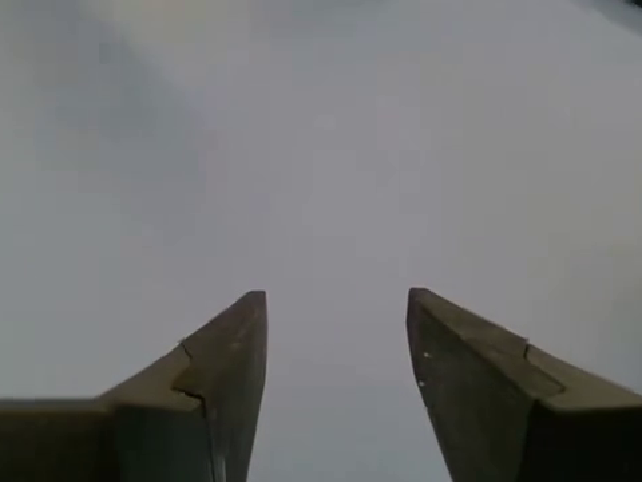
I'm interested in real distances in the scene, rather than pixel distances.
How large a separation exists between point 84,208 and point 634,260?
320mm

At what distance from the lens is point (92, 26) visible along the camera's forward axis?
1.186 feet

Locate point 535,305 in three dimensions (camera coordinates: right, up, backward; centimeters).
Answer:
(10.7, -3.2, -22.3)

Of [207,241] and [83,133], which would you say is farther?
[83,133]

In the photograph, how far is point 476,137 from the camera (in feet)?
0.889

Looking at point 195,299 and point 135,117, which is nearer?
point 195,299

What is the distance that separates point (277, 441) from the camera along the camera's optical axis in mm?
197

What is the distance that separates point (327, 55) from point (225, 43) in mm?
85

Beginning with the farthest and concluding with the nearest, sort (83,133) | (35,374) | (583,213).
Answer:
(83,133), (583,213), (35,374)

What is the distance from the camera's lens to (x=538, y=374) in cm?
6.6

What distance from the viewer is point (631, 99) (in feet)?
0.918

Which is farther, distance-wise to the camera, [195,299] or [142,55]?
[142,55]

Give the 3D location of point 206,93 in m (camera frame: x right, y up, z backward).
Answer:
(-0.086, 0.110, -0.319)

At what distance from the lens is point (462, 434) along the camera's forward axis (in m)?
0.080

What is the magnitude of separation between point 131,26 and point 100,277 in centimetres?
23.7

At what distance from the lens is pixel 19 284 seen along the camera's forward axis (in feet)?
0.813

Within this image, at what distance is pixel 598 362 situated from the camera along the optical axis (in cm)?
21.0

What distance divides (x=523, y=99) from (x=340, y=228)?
148 millimetres

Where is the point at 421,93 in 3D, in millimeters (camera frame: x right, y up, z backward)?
(65, 97, -289)

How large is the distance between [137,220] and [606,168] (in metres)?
0.279

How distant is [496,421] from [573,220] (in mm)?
210

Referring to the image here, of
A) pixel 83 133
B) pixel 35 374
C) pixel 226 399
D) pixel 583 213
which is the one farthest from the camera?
pixel 83 133

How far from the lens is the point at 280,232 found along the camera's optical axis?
24.9 cm
